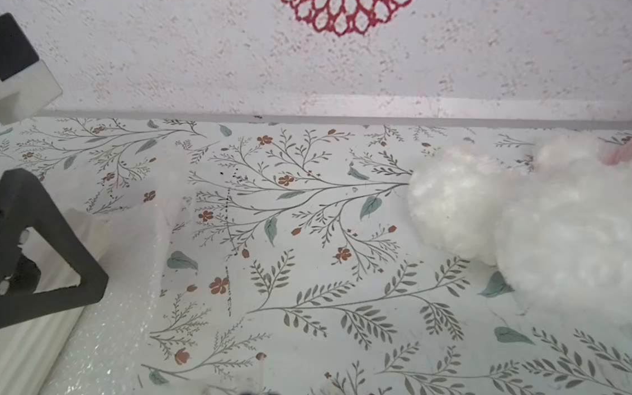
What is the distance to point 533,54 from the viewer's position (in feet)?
1.493

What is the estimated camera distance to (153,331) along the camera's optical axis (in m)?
0.276

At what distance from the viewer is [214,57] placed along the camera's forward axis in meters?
0.485

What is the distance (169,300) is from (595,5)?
48.5 cm

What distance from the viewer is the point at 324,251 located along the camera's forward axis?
0.331 meters

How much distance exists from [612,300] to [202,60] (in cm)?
46.6

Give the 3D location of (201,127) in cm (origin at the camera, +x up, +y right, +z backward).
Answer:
(8.5, -15.1, -47.2)

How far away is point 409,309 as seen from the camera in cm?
29.2

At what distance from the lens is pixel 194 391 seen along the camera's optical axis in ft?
0.806

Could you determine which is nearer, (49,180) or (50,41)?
(49,180)

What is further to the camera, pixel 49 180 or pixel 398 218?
pixel 49 180

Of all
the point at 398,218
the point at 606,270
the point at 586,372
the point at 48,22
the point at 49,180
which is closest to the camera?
the point at 606,270

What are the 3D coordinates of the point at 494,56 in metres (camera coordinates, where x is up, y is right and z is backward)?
(0.147, 0.195, -0.459)

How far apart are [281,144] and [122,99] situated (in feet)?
0.926

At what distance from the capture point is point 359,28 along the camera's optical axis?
45.1 centimetres

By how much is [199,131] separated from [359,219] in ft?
0.787

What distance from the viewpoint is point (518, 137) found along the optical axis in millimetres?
436

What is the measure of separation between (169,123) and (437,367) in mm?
408

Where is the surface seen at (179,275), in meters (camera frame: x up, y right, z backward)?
(-0.063, -0.121, -0.313)

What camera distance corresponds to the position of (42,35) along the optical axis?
1.583 ft

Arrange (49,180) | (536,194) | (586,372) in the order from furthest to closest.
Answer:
(49,180) → (586,372) → (536,194)

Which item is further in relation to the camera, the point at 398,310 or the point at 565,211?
the point at 398,310

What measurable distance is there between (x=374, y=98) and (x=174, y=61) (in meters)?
0.272
